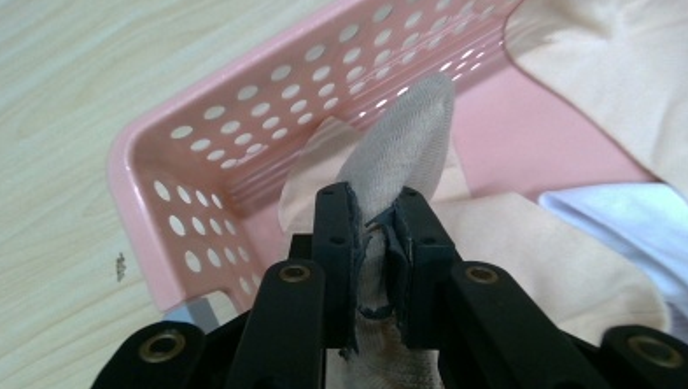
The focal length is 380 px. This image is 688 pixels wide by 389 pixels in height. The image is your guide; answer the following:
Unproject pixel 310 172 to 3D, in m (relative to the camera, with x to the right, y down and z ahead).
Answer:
(-0.018, -0.011, 0.199)

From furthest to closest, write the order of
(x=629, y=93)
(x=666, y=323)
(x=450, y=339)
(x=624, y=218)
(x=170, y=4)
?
(x=170, y=4)
(x=629, y=93)
(x=624, y=218)
(x=666, y=323)
(x=450, y=339)

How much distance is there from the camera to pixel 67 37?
0.780ft

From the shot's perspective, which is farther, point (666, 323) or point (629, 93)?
point (629, 93)

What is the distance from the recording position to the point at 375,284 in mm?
95

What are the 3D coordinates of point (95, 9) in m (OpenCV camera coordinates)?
(-0.160, -0.119, 0.239)

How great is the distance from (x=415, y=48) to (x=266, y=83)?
0.268ft

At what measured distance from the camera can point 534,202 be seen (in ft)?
0.64

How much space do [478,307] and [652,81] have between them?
0.20m

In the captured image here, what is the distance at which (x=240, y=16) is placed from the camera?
22.9 cm

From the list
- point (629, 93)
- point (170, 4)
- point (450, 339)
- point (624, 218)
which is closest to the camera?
point (450, 339)

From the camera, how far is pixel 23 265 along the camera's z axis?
22.0 centimetres

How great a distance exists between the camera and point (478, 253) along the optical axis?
0.18 m

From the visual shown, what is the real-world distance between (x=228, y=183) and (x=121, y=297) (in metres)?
0.09

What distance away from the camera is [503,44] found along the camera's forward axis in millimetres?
208

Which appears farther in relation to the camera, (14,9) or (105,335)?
(14,9)

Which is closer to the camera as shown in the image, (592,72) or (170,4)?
(592,72)

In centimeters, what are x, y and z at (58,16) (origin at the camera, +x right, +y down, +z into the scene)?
(-18.5, -11.5, 24.0)

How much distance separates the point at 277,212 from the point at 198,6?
0.14m

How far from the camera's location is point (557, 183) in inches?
7.79

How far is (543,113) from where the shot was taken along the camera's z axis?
0.666 ft

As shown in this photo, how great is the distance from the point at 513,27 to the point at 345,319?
0.637ft

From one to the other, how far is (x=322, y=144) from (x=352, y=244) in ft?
0.40
